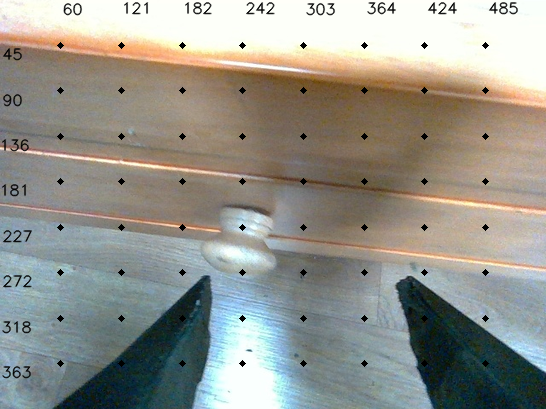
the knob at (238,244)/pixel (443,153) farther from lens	knob at (238,244)
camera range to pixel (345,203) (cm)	9.6
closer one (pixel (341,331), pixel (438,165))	pixel (438,165)
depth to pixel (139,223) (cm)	14.9
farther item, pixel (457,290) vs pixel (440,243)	pixel (457,290)
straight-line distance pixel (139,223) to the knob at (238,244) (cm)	6.6
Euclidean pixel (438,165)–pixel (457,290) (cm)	41.4
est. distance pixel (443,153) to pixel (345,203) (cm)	3.2
